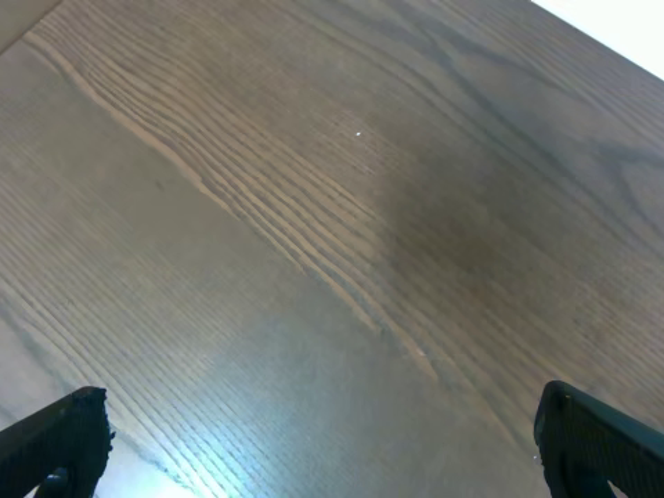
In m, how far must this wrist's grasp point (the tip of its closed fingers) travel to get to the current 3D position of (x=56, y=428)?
0.05

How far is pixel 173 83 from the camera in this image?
16.49 inches

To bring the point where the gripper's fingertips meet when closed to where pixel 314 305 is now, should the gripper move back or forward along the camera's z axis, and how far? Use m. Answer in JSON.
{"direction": "forward", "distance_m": 0.276}

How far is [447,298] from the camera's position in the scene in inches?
14.81

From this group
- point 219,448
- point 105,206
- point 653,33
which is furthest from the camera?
point 653,33

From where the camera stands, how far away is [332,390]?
35.5 centimetres

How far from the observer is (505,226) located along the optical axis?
1.291 ft

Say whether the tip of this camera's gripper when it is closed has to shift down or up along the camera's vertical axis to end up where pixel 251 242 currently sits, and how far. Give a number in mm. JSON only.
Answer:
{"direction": "up", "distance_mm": 39}

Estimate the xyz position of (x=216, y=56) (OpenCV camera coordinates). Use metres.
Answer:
(-0.112, -0.186, 0.428)

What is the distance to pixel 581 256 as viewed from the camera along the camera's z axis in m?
0.39

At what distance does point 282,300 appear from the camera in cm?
37.1

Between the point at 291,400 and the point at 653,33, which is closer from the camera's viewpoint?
the point at 291,400

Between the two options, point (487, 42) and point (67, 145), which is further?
point (487, 42)

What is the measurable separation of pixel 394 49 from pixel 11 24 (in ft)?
1.25

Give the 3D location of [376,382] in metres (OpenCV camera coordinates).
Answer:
(0.035, 0.106, 0.358)

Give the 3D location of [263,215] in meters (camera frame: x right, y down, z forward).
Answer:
(-0.060, -0.029, 0.389)

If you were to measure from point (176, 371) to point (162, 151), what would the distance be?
19.5 centimetres

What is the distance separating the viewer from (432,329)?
1.211 ft

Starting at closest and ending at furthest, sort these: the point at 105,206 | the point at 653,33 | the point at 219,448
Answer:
the point at 219,448 < the point at 105,206 < the point at 653,33

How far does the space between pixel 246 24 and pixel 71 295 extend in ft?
0.99

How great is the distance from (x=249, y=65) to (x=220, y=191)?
131mm

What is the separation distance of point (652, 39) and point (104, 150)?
0.52 m

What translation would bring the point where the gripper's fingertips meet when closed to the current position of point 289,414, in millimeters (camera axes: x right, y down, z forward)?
(-28, 95, 254)

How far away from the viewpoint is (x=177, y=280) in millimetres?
372

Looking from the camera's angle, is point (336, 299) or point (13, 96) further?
point (13, 96)

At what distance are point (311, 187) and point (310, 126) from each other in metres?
0.06

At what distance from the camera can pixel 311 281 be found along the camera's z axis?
0.38m
